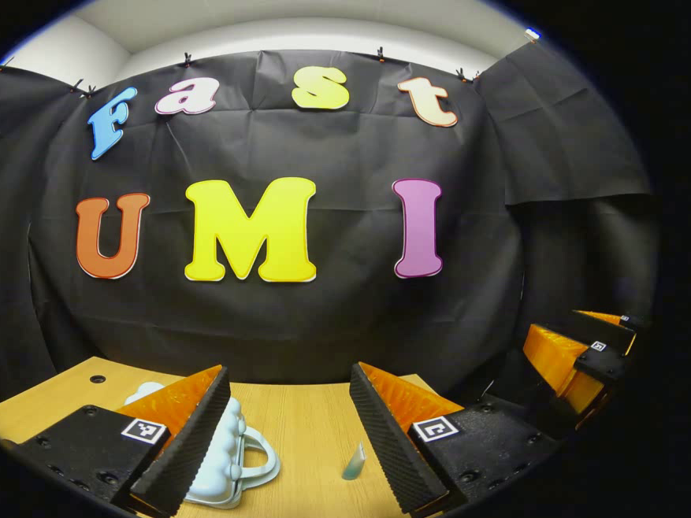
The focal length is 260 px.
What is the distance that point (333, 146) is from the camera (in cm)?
62.2

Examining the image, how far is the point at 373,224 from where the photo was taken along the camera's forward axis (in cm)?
63.5

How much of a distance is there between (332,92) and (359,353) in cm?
88.5

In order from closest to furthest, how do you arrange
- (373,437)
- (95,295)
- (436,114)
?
(373,437)
(95,295)
(436,114)

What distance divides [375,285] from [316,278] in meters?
0.155

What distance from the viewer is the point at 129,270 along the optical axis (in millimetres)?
494

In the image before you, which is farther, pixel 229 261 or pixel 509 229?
pixel 509 229

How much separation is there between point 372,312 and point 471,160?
0.638 metres

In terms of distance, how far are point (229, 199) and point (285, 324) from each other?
38.5 cm

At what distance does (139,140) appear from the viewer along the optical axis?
0.496 m

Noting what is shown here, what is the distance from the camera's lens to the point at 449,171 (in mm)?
681

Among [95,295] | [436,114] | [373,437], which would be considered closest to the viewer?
[373,437]

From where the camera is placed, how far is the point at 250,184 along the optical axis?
1.872ft

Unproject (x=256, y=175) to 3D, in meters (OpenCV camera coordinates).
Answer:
(-0.218, -0.246, 0.574)

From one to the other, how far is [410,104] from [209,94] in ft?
2.147

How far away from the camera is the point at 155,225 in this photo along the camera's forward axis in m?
0.514

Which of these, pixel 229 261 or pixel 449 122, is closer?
pixel 229 261

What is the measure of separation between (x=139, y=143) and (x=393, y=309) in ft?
3.151

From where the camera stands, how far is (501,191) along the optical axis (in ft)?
2.358

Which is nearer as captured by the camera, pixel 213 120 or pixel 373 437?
pixel 373 437

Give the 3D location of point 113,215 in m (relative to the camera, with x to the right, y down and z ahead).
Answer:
(-0.664, -0.153, 0.481)

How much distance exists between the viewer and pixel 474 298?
0.699 m

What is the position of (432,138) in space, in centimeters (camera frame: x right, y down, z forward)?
(29.5, -42.0, 67.1)
